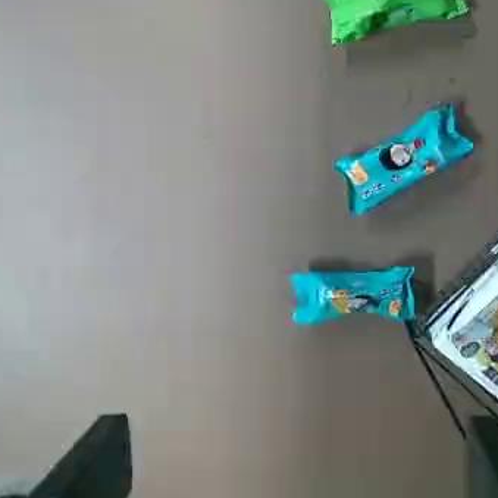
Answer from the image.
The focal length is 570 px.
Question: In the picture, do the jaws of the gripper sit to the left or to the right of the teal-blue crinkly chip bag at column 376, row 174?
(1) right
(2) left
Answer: (2) left

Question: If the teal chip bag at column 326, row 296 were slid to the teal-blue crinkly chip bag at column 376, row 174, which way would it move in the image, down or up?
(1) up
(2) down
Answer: (1) up

